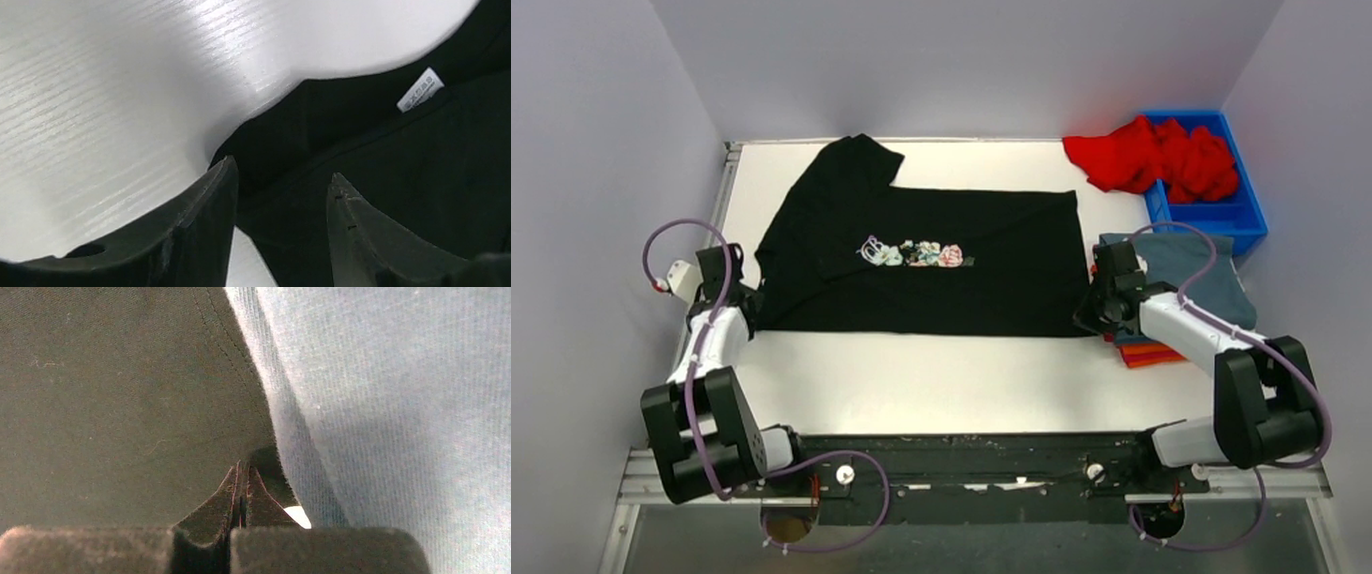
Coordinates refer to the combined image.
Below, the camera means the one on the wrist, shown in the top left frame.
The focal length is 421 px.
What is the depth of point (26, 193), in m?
0.17
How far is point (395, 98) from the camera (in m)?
0.20
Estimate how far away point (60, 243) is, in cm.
17.7
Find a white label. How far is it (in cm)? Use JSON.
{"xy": [421, 90], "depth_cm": 20.5}
